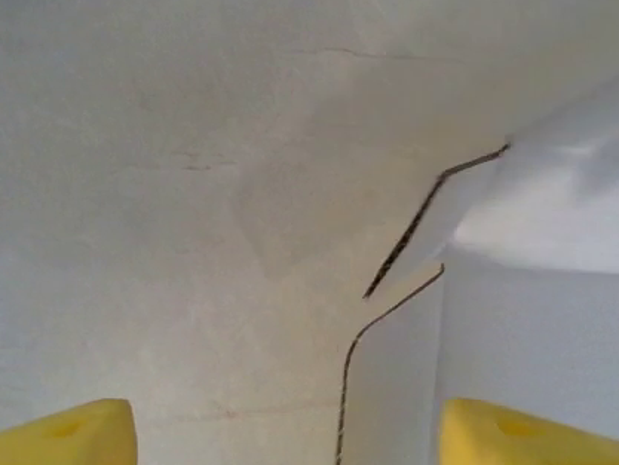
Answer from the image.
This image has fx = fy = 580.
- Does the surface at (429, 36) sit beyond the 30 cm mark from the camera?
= No
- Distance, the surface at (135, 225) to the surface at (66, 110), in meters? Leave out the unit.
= 0.043
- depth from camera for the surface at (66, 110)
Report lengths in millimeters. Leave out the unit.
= 181
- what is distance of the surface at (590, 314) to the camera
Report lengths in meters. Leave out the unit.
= 0.222
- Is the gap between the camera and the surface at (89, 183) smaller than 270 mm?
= Yes
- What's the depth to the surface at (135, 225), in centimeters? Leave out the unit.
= 18.5
